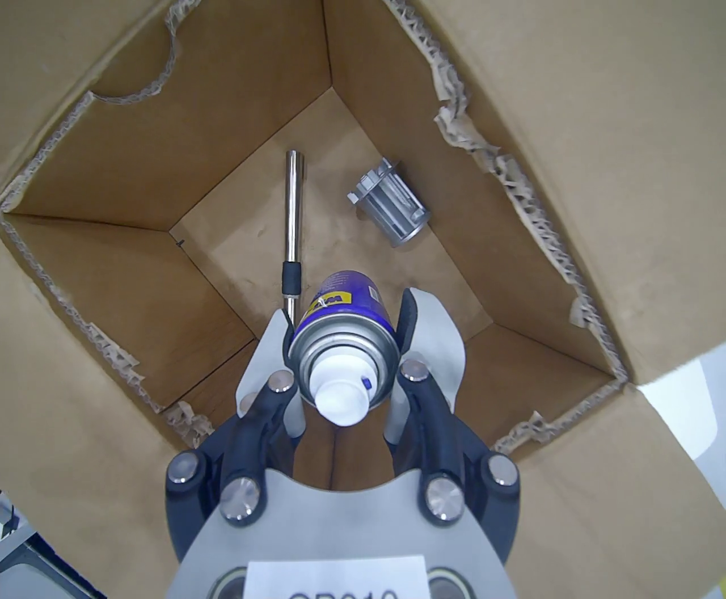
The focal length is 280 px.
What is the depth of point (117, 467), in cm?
15.0
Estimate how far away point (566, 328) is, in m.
0.167
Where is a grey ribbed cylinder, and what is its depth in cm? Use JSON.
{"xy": [391, 209], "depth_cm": 24.1}
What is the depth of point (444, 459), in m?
0.067
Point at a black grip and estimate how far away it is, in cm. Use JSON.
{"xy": [291, 278], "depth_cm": 27.1}
